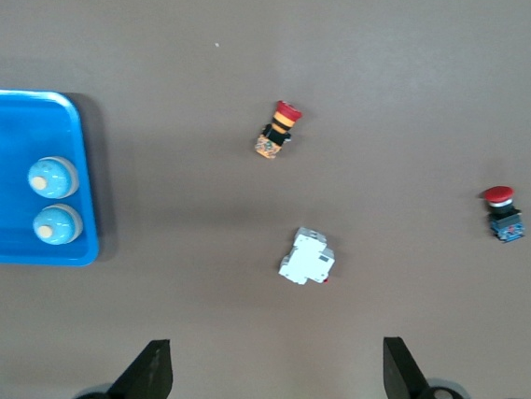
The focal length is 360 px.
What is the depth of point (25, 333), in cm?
65.0
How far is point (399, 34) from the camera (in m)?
0.478
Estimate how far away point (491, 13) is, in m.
0.466
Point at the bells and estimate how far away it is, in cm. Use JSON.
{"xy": [52, 178], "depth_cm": 51.8}
